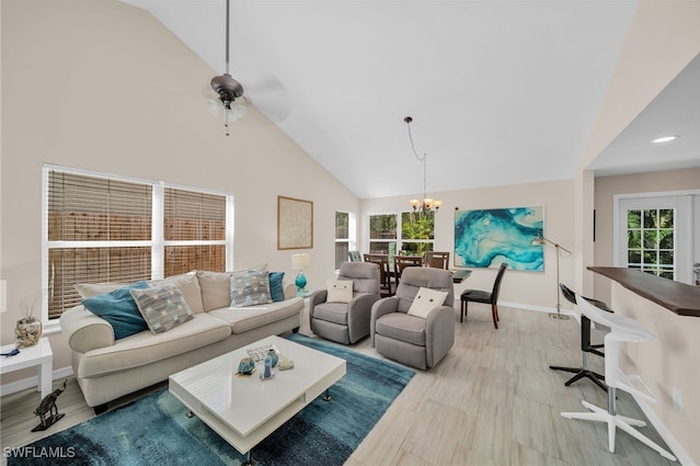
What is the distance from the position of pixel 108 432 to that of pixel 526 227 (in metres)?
5.83

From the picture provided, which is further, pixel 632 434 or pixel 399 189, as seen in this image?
pixel 399 189

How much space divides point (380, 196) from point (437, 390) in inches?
183

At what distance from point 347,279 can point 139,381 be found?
2.44 meters

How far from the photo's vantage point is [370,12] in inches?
97.3

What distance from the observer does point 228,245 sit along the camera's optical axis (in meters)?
3.90

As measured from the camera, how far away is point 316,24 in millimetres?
2710

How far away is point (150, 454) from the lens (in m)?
1.60

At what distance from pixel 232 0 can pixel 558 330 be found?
5692 millimetres

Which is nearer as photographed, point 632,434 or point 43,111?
point 632,434

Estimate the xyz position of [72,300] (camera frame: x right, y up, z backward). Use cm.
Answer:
(-280, -69, -263)

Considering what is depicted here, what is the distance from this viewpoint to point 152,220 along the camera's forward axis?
3.18 metres

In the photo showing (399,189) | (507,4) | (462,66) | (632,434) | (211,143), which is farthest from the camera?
(399,189)

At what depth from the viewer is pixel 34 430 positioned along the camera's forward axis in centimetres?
179

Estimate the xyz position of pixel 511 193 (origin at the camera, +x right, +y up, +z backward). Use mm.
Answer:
(3031, 740, -4862)

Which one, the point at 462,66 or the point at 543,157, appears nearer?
the point at 462,66

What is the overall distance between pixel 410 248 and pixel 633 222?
11.8 ft

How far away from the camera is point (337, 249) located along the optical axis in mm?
6060

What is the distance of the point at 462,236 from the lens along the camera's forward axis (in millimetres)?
5248

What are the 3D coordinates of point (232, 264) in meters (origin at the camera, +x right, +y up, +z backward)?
(-1.75, -0.48, -3.89)

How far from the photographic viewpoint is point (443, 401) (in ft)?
6.90

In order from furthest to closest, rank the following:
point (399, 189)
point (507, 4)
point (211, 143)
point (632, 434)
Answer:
point (399, 189)
point (211, 143)
point (507, 4)
point (632, 434)

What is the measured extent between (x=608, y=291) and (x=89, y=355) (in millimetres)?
6275
